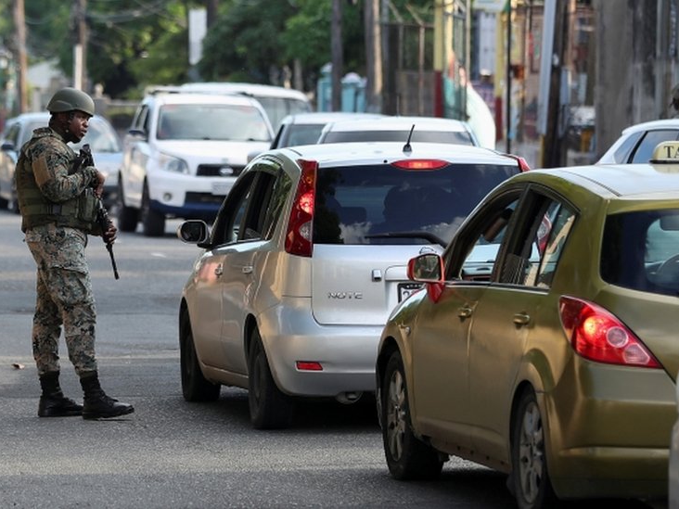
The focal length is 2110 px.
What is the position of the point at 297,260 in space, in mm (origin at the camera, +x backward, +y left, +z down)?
(-10647, 213, 33)

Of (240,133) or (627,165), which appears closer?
(627,165)

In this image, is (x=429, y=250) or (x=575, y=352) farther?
(x=429, y=250)

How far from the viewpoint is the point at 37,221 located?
11.5m

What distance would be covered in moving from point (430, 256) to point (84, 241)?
11.6 feet

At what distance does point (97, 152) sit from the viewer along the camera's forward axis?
33363 mm

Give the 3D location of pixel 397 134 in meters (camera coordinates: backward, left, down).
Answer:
(-21.59, -0.59, -1.22)

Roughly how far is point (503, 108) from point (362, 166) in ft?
99.1

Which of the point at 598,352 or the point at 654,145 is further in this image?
the point at 654,145

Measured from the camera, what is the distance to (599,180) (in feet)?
25.9

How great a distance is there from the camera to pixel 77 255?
1148cm

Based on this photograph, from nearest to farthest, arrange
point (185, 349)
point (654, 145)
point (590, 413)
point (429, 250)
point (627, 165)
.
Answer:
1. point (590, 413)
2. point (627, 165)
3. point (429, 250)
4. point (185, 349)
5. point (654, 145)

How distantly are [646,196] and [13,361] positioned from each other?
783 centimetres

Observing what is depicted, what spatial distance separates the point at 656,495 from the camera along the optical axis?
7.18m

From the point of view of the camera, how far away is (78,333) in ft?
37.6

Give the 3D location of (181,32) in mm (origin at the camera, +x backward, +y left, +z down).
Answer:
(-72441, 5432, -7615)

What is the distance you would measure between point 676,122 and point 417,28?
28.4 meters

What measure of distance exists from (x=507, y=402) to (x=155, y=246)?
19.3 m

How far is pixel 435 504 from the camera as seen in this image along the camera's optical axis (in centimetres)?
865

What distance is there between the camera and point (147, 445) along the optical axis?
34.7ft

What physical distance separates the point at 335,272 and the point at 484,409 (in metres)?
2.62

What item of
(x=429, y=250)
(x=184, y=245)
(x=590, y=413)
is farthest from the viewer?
(x=184, y=245)

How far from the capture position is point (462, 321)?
330 inches
